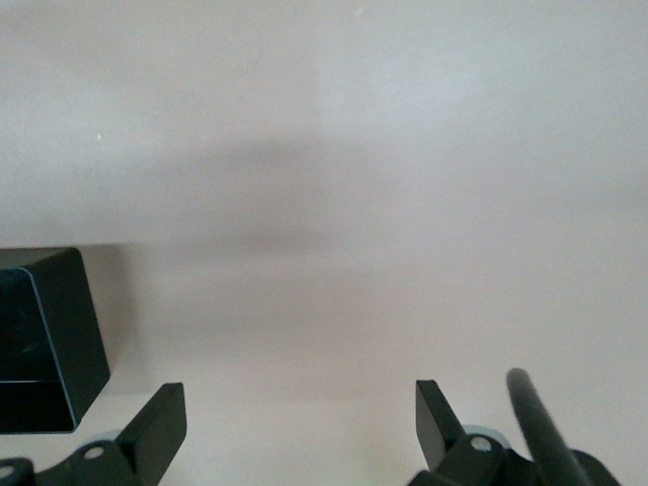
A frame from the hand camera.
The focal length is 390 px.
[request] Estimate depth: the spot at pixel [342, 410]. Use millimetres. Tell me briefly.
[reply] Somewhere near 618 millimeters.
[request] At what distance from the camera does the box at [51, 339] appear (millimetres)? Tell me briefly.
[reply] Approximately 477 millimeters.
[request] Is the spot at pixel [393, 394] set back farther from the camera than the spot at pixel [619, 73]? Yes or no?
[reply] Yes.
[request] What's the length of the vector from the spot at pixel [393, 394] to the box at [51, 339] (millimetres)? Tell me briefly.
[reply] 474 millimeters
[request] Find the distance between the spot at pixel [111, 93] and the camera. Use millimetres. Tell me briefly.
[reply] About 490 millimeters from the camera.
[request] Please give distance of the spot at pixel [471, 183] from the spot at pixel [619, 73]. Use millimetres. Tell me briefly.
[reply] approx 205 millimeters
